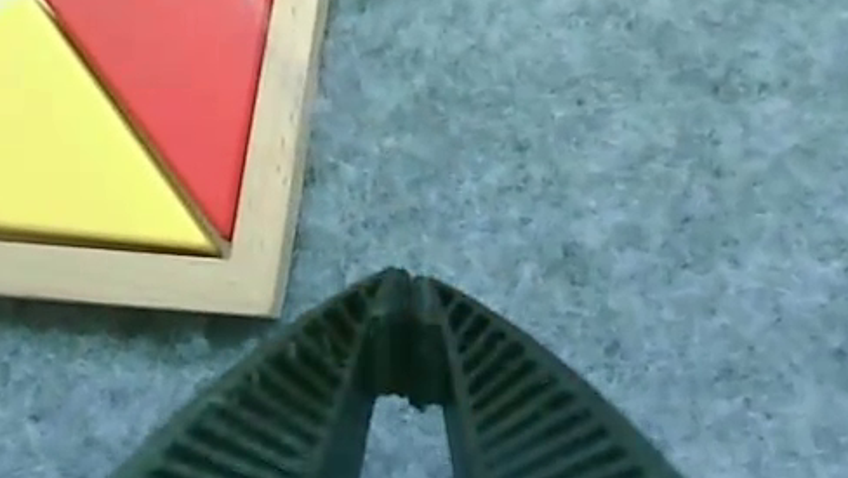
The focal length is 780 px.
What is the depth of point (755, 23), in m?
0.162
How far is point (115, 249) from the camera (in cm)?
14.5
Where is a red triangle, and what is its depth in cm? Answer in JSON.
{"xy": [165, 6], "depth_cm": 15.7}
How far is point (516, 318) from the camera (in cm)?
14.7
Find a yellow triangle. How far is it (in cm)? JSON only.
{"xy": [7, 143], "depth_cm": 14.9}
